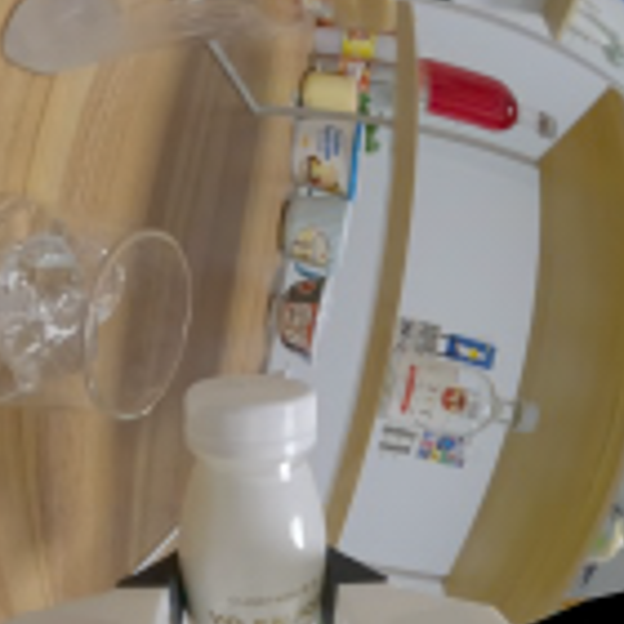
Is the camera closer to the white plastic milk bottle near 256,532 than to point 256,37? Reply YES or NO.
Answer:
YES
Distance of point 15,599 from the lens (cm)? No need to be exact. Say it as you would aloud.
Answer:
twelve centimetres
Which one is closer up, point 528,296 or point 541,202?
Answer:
point 541,202
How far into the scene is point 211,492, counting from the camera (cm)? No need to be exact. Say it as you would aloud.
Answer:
nine centimetres
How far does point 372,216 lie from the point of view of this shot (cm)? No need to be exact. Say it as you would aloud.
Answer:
two hundred three centimetres
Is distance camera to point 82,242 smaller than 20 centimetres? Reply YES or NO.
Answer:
YES
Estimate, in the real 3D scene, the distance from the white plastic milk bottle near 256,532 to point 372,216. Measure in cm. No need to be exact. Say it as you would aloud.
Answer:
two hundred five centimetres
